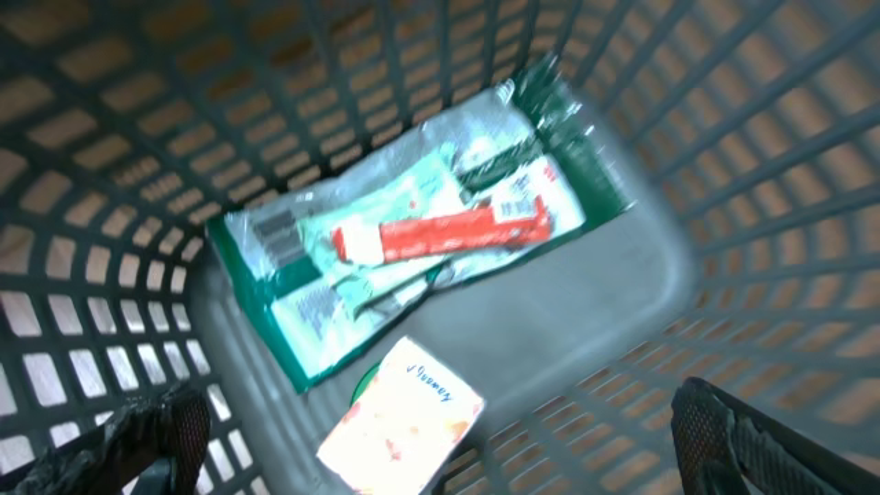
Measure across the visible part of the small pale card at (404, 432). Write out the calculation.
Physical span ≈ 5.4 cm
Opposite edges: (354, 393), (441, 462)
Span in the image = sqrt((441 - 354)^2 + (462 - 393)^2) = 111 px
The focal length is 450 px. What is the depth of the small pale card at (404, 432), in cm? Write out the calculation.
Depth = focal length * physical span / span in the image = 450 * 5.4 / 111 = 21.9 cm
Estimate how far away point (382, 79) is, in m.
0.286
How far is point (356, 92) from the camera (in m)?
0.284
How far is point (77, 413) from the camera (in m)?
0.206
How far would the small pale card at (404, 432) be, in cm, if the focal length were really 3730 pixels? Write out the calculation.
Depth = focal length * physical span / span in the image = 3730 * 5.4 / 111 = 181.5 cm
